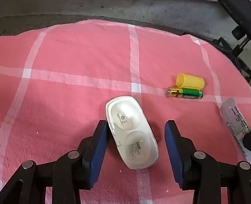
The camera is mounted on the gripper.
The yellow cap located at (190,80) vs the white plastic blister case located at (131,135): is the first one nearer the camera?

Nope.

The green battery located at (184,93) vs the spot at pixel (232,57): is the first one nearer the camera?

Yep.

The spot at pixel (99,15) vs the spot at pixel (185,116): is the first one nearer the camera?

Nope.

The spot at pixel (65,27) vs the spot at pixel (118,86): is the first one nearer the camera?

Nope.

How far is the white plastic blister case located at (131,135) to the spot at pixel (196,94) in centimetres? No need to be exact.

8cm.

